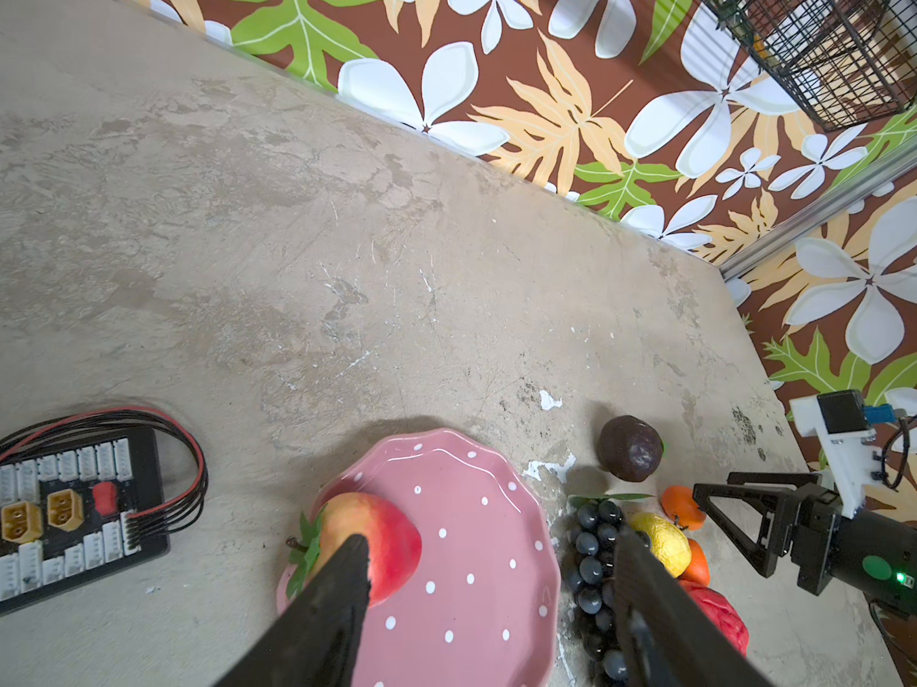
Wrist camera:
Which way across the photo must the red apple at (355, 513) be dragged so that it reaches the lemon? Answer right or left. Right
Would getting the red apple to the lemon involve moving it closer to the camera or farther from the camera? Farther
